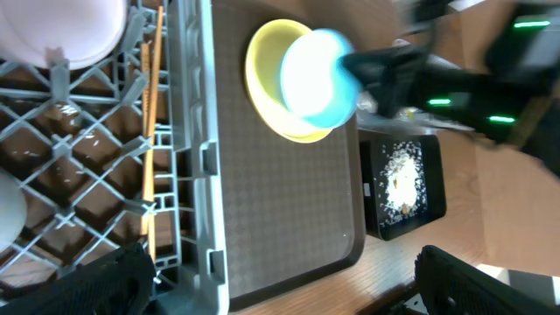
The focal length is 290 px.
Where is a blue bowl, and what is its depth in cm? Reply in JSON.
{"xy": [317, 80], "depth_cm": 39.1}
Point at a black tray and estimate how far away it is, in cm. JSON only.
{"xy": [433, 187], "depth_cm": 66.2}
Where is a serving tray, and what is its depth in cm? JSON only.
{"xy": [280, 192], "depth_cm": 40.9}
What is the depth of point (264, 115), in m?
0.397
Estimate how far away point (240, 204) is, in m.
0.369
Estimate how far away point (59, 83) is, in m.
0.215
